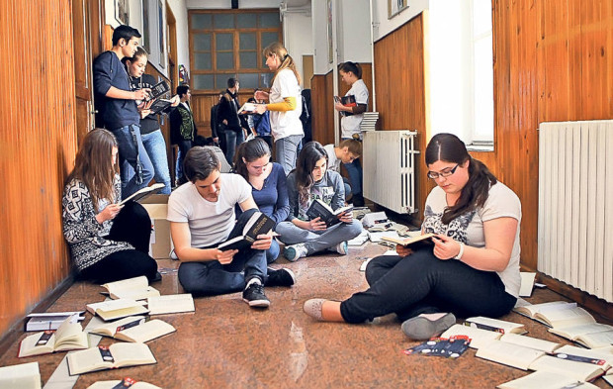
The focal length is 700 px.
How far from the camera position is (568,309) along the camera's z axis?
118 inches

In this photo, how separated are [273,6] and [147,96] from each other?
1074 centimetres

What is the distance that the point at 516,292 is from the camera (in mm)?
2920

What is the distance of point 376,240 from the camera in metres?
5.34

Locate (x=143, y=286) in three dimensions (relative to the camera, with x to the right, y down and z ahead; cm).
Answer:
(-87, 49, 378)

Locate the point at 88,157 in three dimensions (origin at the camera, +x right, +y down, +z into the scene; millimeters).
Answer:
(-1240, -208, 3992)

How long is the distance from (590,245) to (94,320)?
7.09ft

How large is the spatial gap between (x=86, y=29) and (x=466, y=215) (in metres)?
3.28

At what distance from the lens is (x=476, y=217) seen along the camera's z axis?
2.87m

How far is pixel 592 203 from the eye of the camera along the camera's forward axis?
283cm

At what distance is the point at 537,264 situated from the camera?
3518mm

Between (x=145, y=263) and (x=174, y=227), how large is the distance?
1.73 ft

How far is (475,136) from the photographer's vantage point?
5270 millimetres

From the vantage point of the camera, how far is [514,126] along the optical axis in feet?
12.6

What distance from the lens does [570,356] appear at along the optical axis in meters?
2.37

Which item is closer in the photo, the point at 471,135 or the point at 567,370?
the point at 567,370

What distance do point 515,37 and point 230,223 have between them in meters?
1.85

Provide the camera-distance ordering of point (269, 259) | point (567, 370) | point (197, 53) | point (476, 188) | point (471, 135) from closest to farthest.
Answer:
point (567, 370)
point (476, 188)
point (269, 259)
point (471, 135)
point (197, 53)

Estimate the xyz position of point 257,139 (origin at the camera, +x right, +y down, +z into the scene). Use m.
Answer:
(-0.32, -0.36, 4.54)

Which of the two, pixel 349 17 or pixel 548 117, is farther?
pixel 349 17

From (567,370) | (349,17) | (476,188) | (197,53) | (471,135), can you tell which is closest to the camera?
(567,370)

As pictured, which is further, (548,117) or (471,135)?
(471,135)

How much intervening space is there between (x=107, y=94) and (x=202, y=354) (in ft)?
9.38
